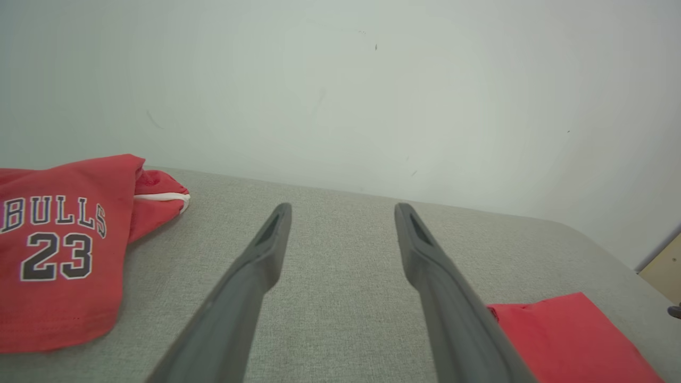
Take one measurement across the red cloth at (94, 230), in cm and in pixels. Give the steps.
True size ≈ 12.9 cm
Edge pixels: (94, 159), (94, 338)
Apparent size = 338 - 159 = 179 px
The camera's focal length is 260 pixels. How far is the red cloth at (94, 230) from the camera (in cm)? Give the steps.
Distance from the camera = focal length * true size / apparent size = 260 * 12.9 / 179 = 18.7 cm
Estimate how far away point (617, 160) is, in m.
0.707
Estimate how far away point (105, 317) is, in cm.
16.7
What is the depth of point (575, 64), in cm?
55.3
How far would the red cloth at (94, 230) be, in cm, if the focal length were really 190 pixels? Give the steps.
Distance from the camera = focal length * true size / apparent size = 190 * 12.9 / 179 = 13.7 cm
